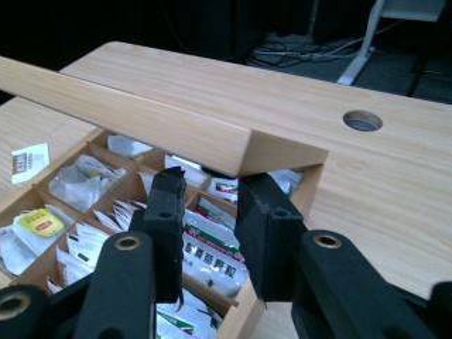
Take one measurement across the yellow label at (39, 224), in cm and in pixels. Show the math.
True size ~ 2.2 cm
Endpoints: (34, 232), (50, 211)
Size in pixels = sqrt((50 - 34)**2 + (232 - 211)**2) = 26 px
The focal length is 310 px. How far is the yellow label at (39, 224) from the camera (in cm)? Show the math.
Depth = focal length * true size / size in pixels = 310 * 2.2 / 26 = 26.2 cm
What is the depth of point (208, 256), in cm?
21.9
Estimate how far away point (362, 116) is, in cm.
43.2
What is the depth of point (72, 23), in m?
1.173
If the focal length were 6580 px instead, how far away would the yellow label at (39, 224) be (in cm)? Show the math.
Depth = focal length * true size / size in pixels = 6580 * 2.2 / 26 = 556.8 cm
